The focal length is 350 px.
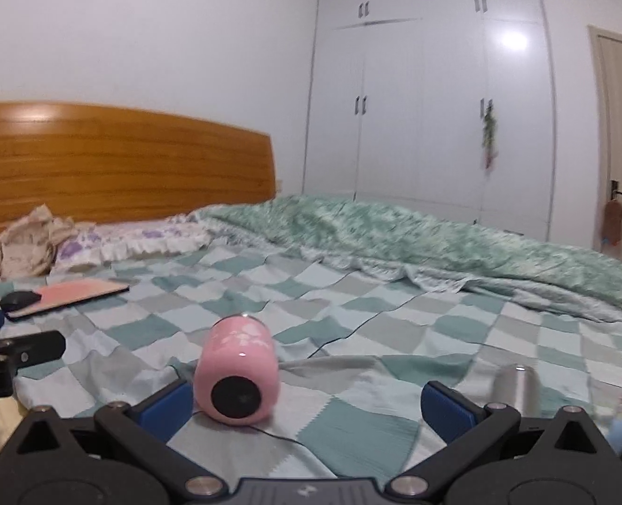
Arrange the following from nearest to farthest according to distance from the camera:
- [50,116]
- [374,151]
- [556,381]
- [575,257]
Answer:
1. [556,381]
2. [575,257]
3. [50,116]
4. [374,151]

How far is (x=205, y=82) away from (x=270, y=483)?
2.011 metres

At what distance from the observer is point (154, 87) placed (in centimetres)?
145.9

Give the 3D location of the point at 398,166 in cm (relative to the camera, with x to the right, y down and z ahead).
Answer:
(55.8, -56.4, 216.6)

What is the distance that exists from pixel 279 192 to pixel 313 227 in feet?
3.991

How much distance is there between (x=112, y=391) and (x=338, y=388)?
0.242 metres

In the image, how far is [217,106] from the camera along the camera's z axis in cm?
181.2

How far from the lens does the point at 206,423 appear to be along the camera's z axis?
279 mm

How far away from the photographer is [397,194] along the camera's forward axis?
218.8 centimetres

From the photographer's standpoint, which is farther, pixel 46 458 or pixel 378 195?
pixel 378 195

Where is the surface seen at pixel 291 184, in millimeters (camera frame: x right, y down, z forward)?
(-140, -489, 2472)

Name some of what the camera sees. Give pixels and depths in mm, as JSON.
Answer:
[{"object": "pink cup", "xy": [236, 375], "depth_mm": 279}]

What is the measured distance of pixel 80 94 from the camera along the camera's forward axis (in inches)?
45.44

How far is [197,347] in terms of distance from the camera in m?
0.448

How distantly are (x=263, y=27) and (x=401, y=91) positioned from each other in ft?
3.279

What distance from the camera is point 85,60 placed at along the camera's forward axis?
1126 millimetres

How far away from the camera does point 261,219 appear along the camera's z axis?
1.313 m

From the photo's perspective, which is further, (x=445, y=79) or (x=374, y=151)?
(x=374, y=151)
